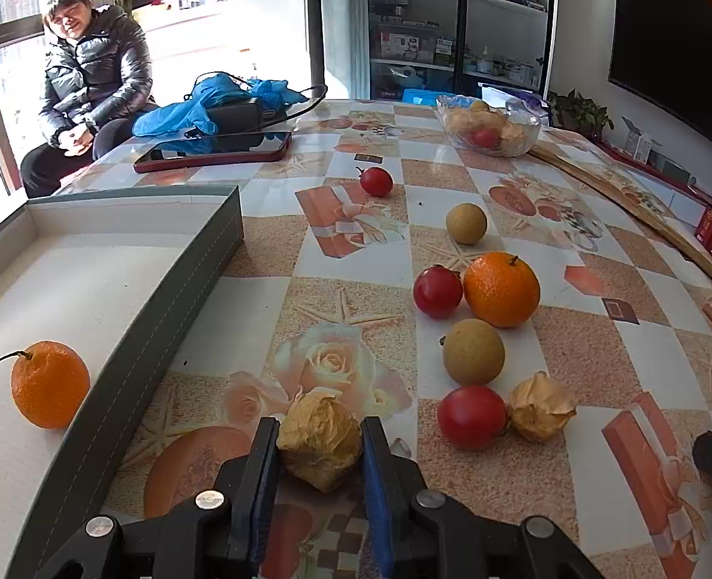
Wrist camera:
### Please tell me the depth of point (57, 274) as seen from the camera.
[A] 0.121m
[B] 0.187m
B

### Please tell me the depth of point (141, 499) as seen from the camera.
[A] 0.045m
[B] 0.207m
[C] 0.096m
C

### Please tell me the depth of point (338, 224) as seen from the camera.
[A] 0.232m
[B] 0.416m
A

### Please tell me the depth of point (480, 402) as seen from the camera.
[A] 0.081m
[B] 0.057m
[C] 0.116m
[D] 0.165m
C

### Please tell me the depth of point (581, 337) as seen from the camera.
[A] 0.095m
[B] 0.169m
B

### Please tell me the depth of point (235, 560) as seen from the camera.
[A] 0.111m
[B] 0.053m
B

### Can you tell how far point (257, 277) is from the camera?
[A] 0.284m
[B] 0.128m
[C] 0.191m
C

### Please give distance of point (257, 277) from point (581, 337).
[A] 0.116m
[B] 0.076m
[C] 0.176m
C

